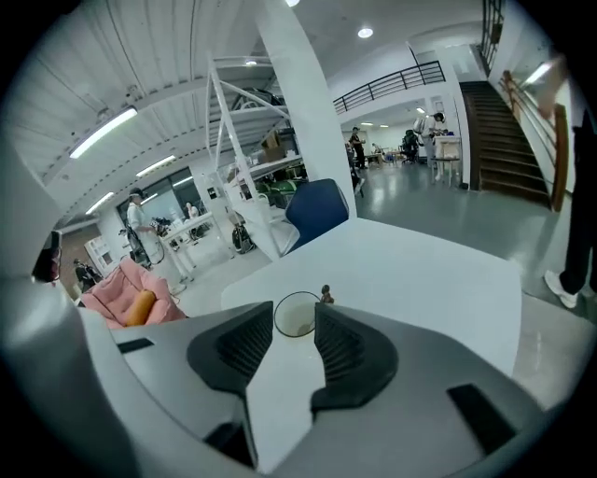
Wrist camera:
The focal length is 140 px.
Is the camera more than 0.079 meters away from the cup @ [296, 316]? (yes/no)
Yes.
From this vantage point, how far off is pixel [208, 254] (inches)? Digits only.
104.3
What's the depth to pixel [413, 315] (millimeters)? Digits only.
206
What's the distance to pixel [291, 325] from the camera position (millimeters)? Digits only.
184
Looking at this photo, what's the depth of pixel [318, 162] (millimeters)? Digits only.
905
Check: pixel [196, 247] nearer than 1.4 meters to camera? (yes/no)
No.
